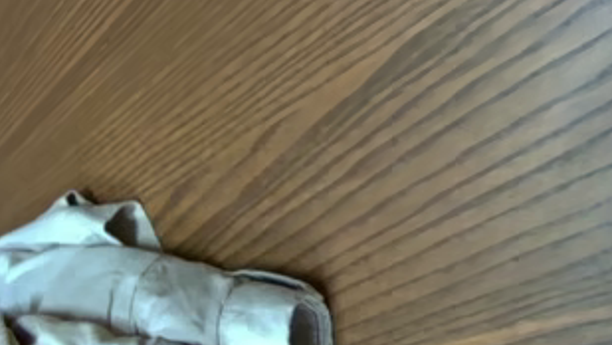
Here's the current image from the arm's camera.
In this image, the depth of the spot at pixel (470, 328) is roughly 26.1 centimeters.
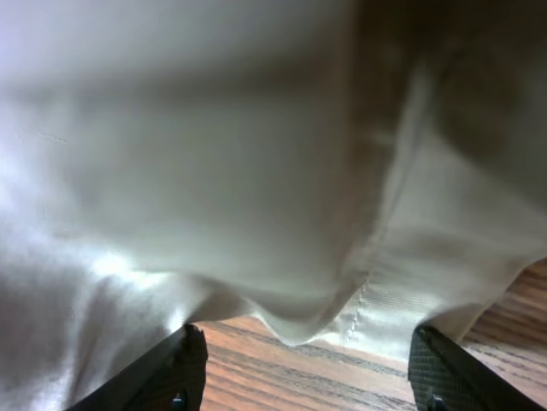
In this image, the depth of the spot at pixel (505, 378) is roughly 9.2 centimeters.
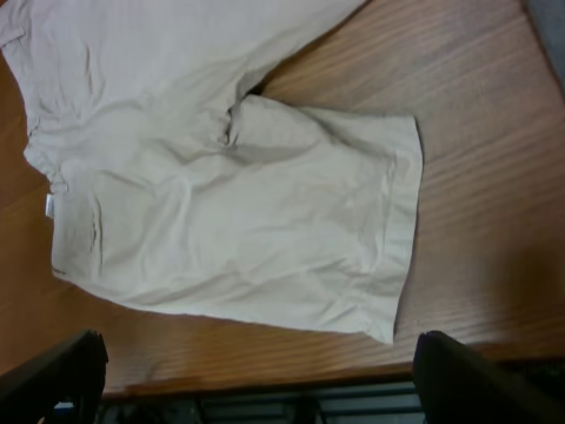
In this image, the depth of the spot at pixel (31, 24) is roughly 55.0 centimeters.
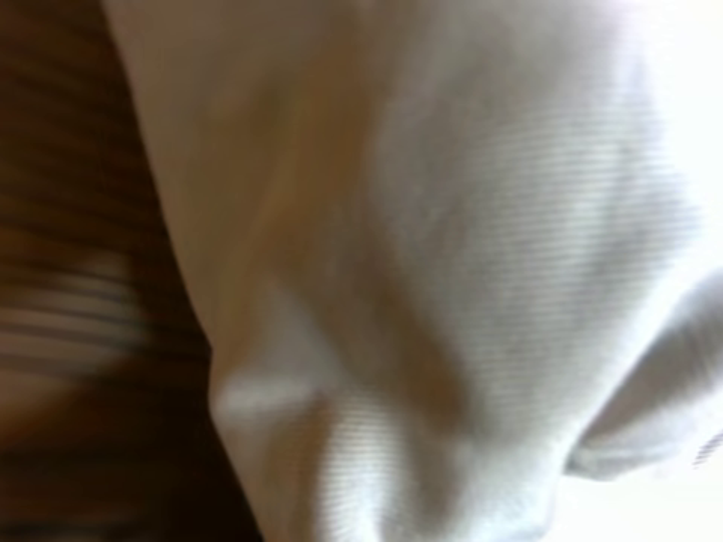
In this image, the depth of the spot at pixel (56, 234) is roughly 8.6 centimeters.
